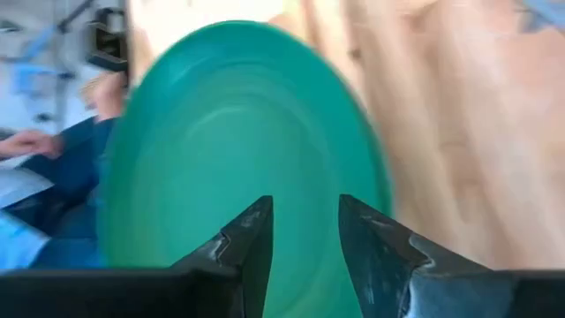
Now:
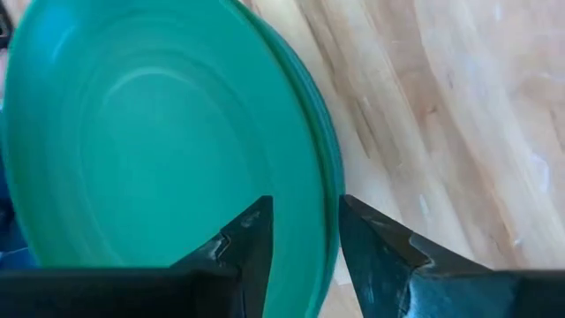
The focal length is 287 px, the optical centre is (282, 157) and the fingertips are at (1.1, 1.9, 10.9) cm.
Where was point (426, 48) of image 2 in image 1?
[469, 127]
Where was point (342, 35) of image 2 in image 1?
[396, 104]
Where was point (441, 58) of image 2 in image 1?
[483, 136]
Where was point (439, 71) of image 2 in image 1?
[479, 147]
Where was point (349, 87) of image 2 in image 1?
[396, 150]
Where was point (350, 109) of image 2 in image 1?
[396, 169]
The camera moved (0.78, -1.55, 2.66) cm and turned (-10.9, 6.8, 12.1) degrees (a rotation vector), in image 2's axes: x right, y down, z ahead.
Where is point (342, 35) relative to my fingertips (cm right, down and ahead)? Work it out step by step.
Match in image 1: (396, 104)
Lens distortion: small
Corrected for the turn = (396, 104) rotated by (10.9, -6.8, -12.1) degrees = (344, 28)
Disparity in y = 28 - 35 = -7 px, too small to triangulate
Depth ≈ 17.4 cm
Right of the camera = (x - centre x) · depth / focal length = (342 - 282) · 17.4 / 287 = 3.6 cm
Down from the camera = (y - centre y) · depth / focal length = (35 - 157) · 17.4 / 287 = -7.4 cm
Offset = (right, down, depth) - fingertips = (3.6, -7.4, 17.4) - (1.1, 1.9, 10.9) = (2.5, -9.3, 6.5) cm
If I closed now, would that point be between the fingertips? no
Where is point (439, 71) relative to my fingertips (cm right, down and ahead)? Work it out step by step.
Match in image 1: (479, 147)
Lens distortion: small, but the point shifts too little to triangulate reliably
Depth ≈ 15.7 cm
Right of the camera = (x - centre x) · depth / focal length = (439 - 282) · 15.7 / 287 = 8.6 cm
Down from the camera = (y - centre y) · depth / focal length = (71 - 157) · 15.7 / 287 = -4.7 cm
Offset = (right, down, depth) - fingertips = (8.6, -4.7, 15.7) - (1.1, 1.9, 10.9) = (7.5, -6.6, 4.8) cm
If I closed now, would that point be between the fingertips? no
